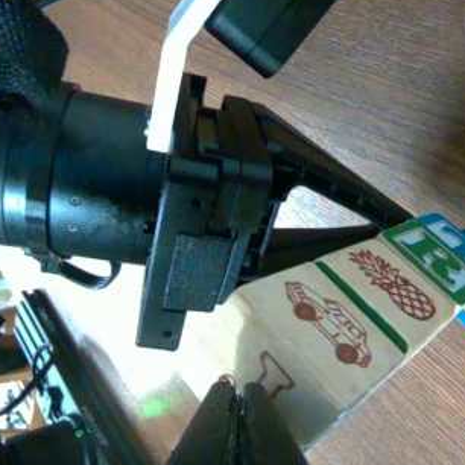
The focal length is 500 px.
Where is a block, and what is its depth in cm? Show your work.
Location: (414, 306)
Opposite edges: (356, 245), (432, 338)
Apparent span = √((432 - 356)² + (338 - 245)²) = 120 px
Actual span ≈ 3.2 cm
Depth = focal length · actual span / apparent span = 500 · 3.2 / 120 = 13.3 cm
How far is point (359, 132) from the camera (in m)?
0.25
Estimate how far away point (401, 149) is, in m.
0.23
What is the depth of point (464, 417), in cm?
21.7
